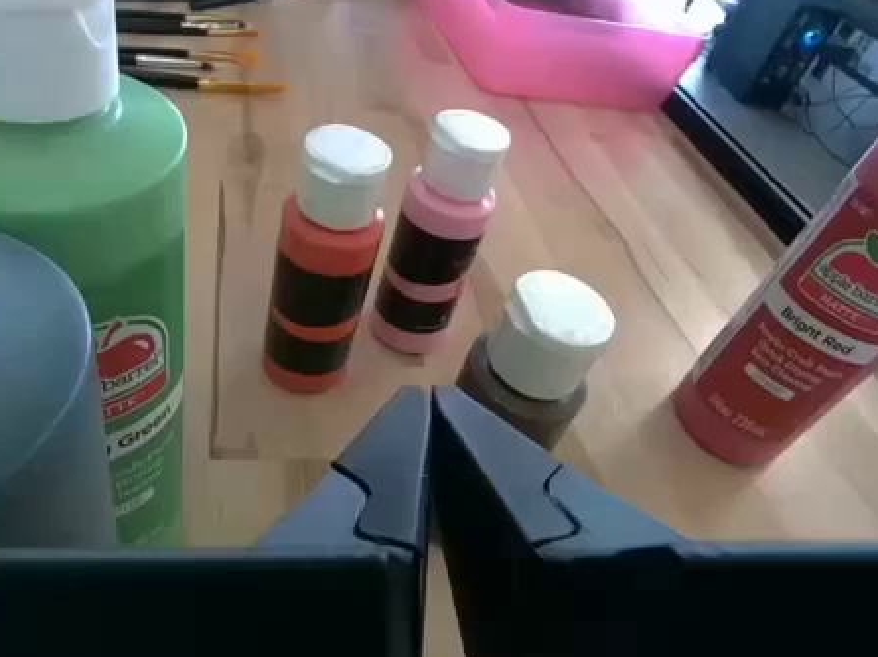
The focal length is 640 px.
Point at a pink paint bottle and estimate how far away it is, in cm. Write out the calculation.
Position in the image: (448, 204)
Edge pixels: (399, 217), (476, 247)
Span in pixels = sqrt((476 - 399)**2 + (247 - 217)**2) = 83 px
Real span ~ 3.0 cm
Depth = focal length * real span / span in pixels = 640 * 3.0 / 83 = 23.1 cm
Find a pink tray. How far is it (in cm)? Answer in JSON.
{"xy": [535, 54], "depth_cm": 46.4}
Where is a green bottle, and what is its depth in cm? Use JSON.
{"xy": [62, 146], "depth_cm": 9.6}
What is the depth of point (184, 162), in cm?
11.2
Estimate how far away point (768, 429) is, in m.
0.252
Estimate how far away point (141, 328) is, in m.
0.119
